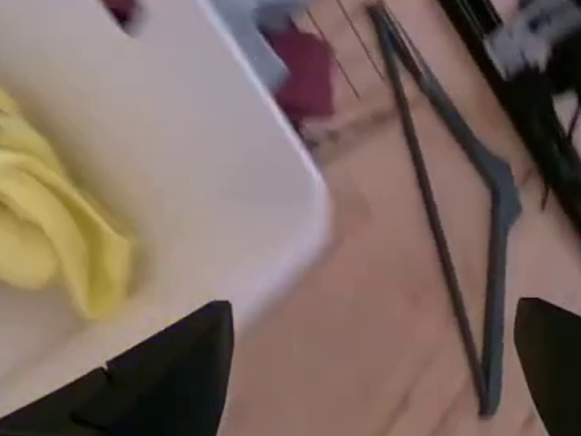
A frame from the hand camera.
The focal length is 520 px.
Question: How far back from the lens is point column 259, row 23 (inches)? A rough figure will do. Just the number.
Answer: 14

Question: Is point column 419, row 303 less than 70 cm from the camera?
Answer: Yep

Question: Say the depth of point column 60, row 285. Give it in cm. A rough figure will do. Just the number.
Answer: 34

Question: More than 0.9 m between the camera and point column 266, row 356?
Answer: Nope

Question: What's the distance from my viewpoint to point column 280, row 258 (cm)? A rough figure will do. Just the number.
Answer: 20

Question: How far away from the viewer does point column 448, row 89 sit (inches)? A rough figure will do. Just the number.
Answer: 24

